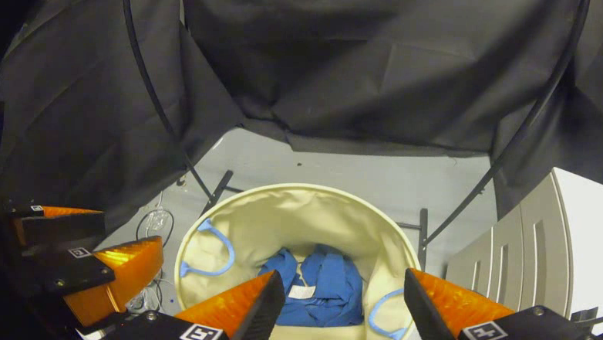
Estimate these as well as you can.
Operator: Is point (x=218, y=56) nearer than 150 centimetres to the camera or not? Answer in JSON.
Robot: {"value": true}
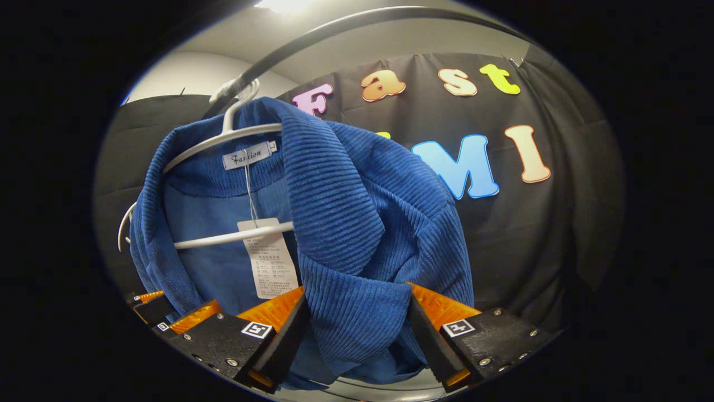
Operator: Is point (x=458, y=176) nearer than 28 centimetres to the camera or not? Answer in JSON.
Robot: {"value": false}
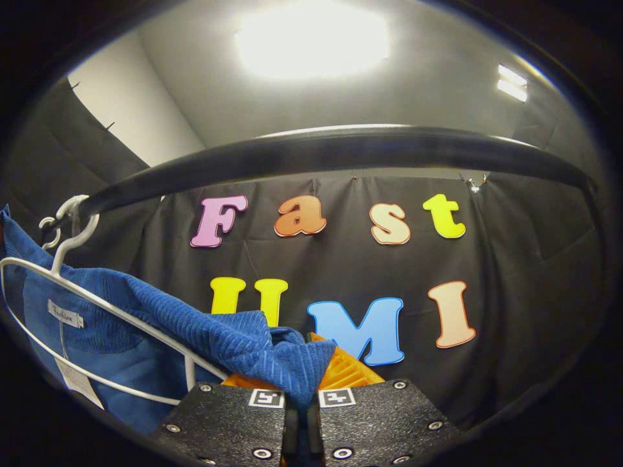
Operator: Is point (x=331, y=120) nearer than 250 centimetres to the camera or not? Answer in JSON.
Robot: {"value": true}
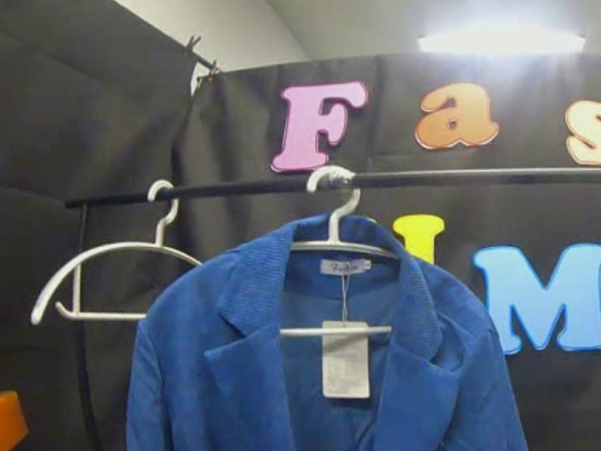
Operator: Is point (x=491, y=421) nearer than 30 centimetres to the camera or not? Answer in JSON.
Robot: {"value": false}
